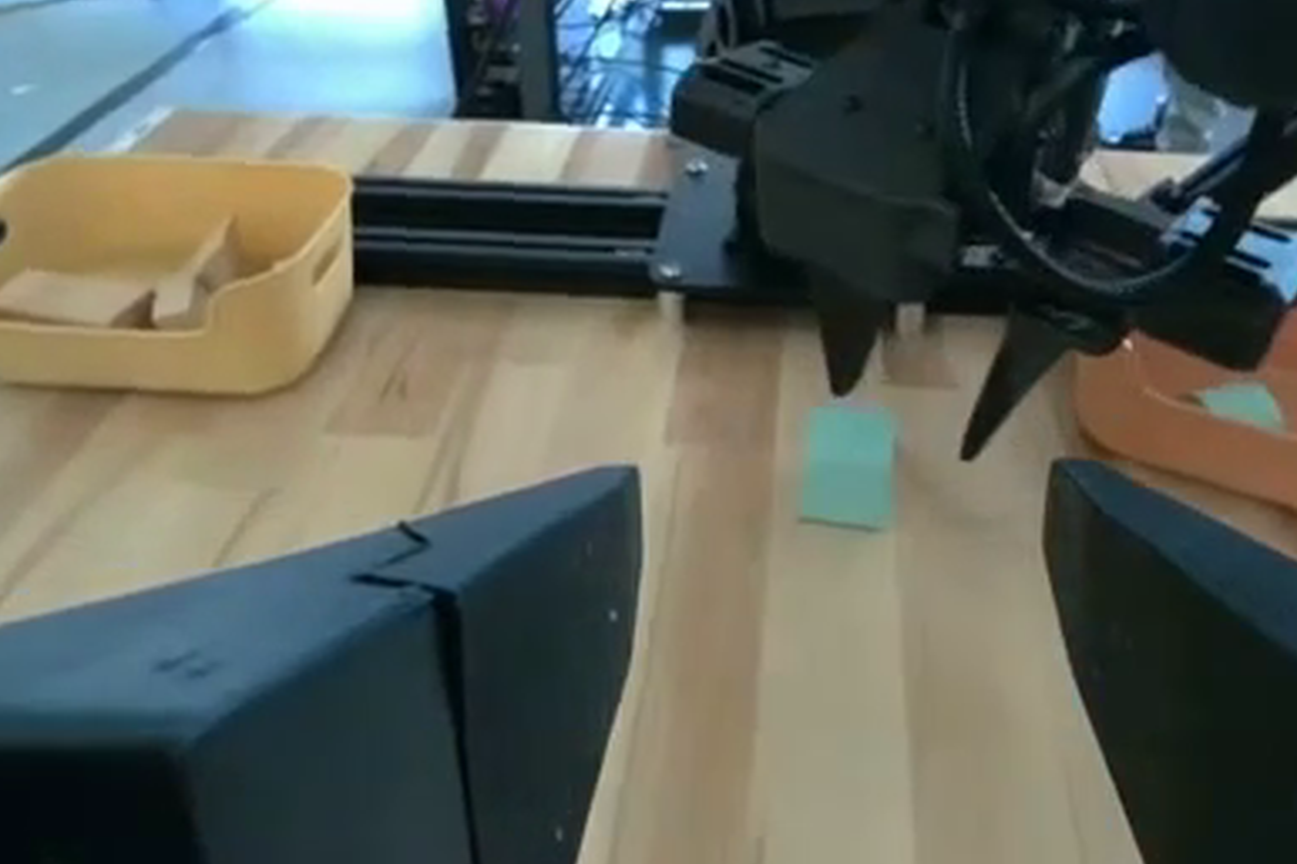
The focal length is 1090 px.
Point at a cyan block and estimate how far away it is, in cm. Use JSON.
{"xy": [851, 435], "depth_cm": 42.4}
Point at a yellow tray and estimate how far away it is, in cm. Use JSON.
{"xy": [82, 213], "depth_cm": 48.3}
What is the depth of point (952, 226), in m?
0.237
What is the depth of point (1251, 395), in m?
0.426
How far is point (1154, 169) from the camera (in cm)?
63.3
